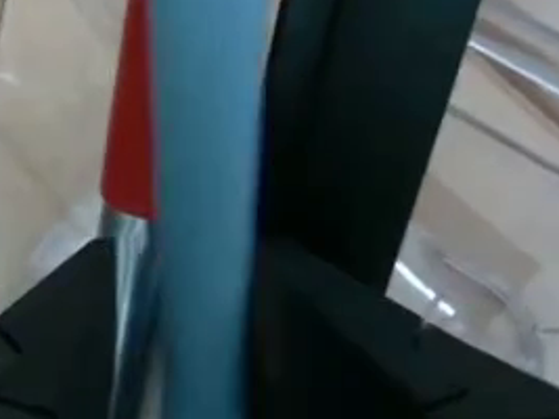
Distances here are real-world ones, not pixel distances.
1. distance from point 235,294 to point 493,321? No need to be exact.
6 inches.
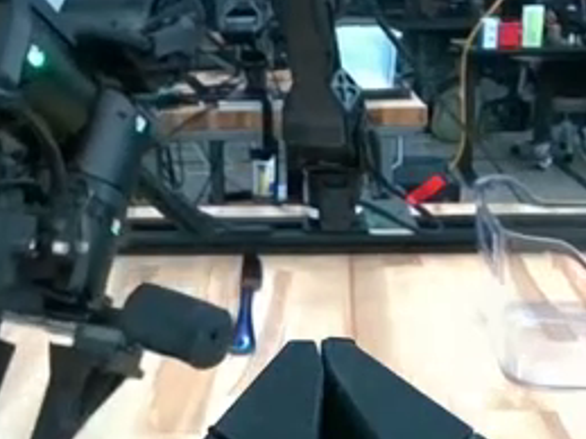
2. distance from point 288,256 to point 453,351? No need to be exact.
10 inches.
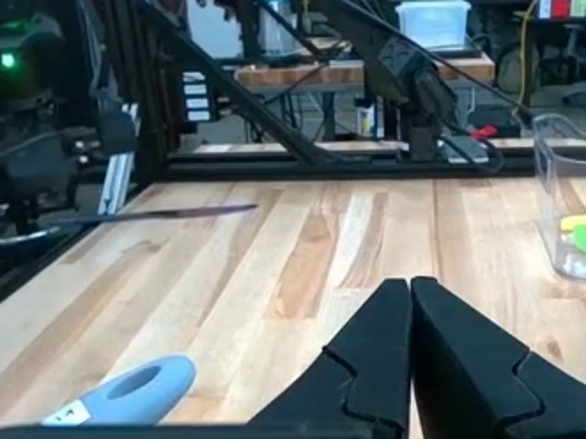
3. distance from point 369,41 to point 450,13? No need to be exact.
47 inches.
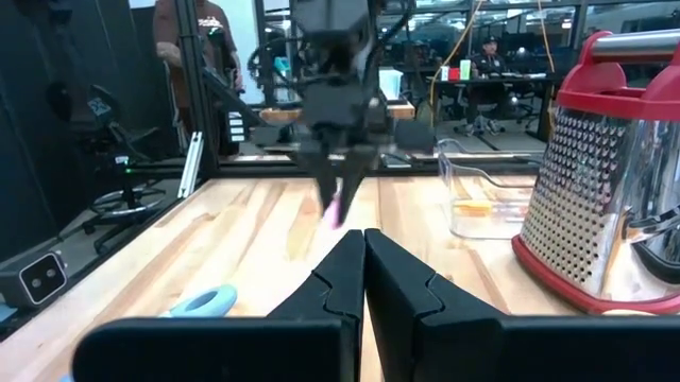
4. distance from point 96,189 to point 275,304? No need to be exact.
117 inches.
